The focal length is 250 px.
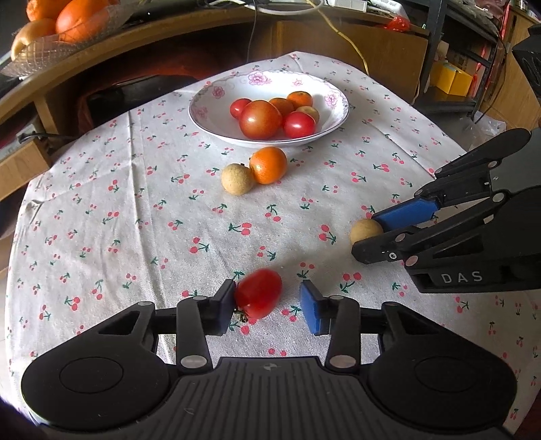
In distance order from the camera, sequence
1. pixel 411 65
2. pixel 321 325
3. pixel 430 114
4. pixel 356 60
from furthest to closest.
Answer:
pixel 430 114, pixel 411 65, pixel 356 60, pixel 321 325

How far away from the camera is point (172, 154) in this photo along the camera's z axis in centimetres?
24.8

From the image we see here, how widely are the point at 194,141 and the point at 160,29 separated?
18.1 cm

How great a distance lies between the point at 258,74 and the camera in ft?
0.981

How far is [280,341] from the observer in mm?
145

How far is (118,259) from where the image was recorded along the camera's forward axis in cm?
17.5

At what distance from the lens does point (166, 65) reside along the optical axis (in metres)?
0.324

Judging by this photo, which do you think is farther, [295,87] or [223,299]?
[295,87]

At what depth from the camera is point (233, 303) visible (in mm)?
129

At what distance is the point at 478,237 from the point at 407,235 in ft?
0.151

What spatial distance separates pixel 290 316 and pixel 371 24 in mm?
563

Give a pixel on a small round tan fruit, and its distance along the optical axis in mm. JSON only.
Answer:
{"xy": [363, 229], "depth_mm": 169}

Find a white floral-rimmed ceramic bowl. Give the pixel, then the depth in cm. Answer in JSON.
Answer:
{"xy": [209, 111], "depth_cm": 26.7}

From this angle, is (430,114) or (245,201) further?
(430,114)

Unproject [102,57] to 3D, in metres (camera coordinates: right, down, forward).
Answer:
(-0.219, -0.226, 0.221)

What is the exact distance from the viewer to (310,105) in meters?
0.262

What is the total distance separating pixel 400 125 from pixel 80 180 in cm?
40.2

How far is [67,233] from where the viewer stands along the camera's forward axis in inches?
7.42

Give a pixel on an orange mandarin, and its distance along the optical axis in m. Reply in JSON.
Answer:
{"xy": [269, 165], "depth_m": 0.200}

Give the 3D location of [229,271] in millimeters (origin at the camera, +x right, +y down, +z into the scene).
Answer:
(-27, 29, 172)
